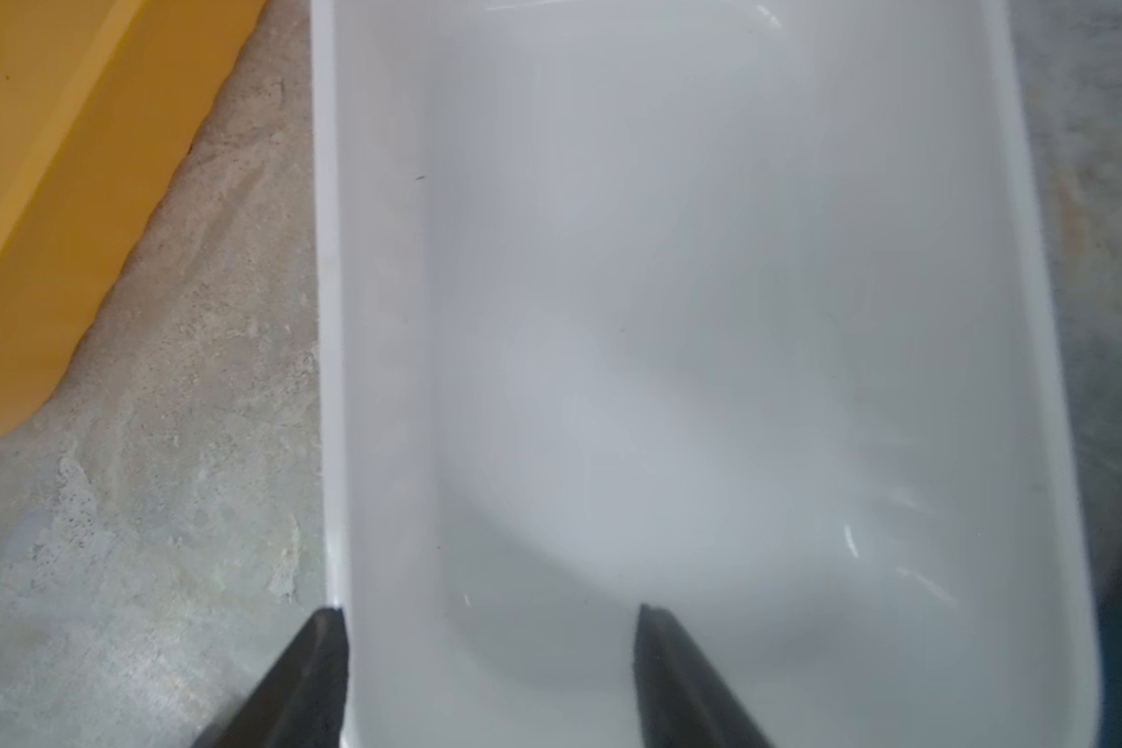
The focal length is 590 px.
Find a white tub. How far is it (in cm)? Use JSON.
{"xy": [686, 238], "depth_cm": 19.7}
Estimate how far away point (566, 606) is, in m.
0.188
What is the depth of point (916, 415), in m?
0.173
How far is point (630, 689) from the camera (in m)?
0.186
